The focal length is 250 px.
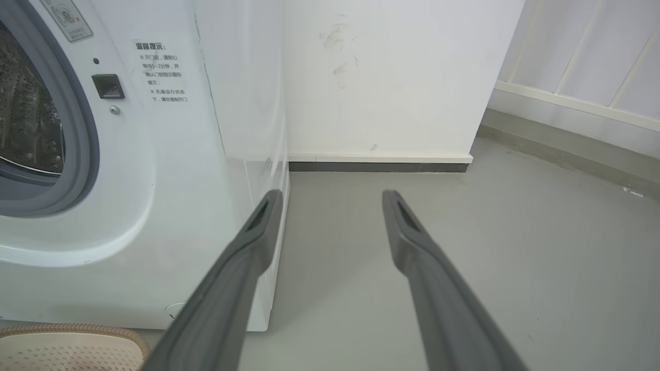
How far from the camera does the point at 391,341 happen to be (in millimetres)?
504

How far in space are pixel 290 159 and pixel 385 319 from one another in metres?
0.633

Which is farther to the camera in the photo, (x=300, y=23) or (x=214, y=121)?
(x=300, y=23)

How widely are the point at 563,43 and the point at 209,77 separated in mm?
1531

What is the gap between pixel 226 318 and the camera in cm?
6.4

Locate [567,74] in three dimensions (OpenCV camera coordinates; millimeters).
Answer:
(1094, -493, 1121)

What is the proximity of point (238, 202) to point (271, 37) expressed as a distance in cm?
38.9

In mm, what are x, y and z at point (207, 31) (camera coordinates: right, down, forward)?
(-103, -127, 212)

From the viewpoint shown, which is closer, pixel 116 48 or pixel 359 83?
pixel 116 48

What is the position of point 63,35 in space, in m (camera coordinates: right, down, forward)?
(-0.228, -0.126, 0.204)

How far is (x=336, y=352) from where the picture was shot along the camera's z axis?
1.598 ft

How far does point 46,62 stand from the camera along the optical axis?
0.214 meters

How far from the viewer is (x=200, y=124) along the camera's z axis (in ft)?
0.768

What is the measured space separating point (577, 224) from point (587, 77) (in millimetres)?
777

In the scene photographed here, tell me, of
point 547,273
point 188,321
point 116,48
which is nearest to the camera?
point 188,321

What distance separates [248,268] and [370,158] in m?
0.910

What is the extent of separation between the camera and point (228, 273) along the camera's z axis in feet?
0.241

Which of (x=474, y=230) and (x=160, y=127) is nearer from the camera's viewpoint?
(x=160, y=127)

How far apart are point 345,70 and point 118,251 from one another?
2.370 ft

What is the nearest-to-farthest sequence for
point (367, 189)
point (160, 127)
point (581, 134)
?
point (160, 127), point (367, 189), point (581, 134)

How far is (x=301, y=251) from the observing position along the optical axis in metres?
0.689

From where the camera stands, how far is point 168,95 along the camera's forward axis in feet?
0.713

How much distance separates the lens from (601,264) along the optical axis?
2.145ft
